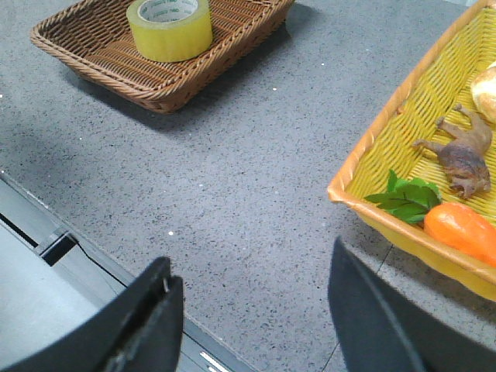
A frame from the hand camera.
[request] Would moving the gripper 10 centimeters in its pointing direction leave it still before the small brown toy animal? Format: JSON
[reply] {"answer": true}
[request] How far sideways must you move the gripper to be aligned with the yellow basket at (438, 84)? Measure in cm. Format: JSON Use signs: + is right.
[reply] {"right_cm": 21}
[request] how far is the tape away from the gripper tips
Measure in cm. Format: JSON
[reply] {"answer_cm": 44}
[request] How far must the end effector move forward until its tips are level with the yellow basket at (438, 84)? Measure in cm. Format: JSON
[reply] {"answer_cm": 34}
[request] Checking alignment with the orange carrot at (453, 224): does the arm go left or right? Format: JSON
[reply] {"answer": "right"}
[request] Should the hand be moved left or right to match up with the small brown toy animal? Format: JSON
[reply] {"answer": "right"}
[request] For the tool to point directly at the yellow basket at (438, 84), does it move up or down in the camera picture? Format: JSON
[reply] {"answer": "up"}
